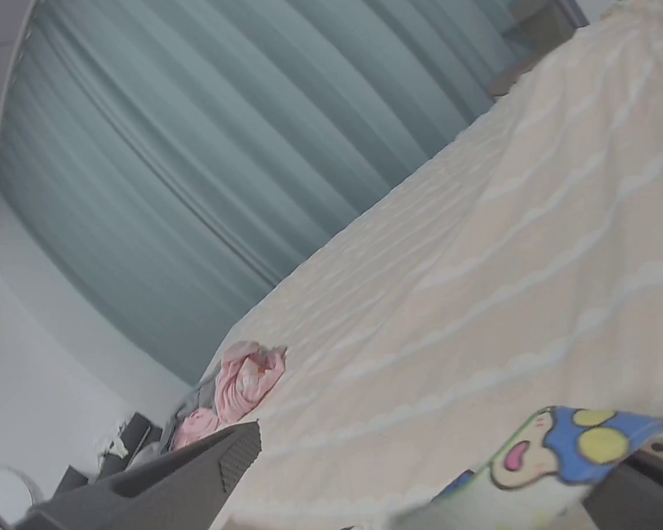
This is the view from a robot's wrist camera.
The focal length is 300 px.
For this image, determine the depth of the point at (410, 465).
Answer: Looks like 191 millimetres.
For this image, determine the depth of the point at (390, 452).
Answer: Looks like 215 millimetres.
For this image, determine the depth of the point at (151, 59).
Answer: Looks like 1208 millimetres.
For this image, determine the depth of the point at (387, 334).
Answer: Looks like 339 millimetres.
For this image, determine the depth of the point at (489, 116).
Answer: Looks like 699 millimetres.
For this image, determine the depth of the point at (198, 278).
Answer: Looks like 1796 millimetres.
